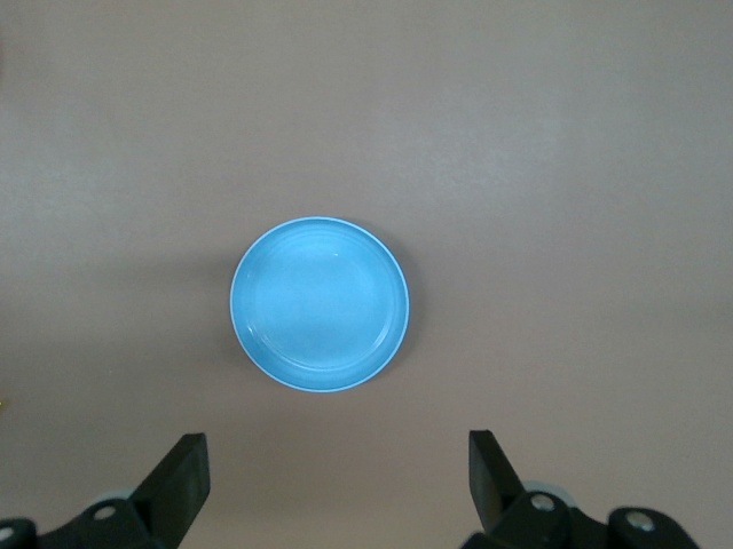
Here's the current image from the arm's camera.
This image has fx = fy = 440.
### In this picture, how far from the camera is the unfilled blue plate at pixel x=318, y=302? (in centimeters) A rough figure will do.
51 cm

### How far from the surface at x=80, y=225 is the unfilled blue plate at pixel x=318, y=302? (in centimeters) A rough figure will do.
29 cm

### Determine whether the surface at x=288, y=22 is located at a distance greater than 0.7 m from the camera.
no

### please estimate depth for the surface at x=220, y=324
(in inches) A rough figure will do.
20 in

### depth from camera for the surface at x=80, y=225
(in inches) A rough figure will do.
20 in

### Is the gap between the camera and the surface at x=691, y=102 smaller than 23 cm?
no

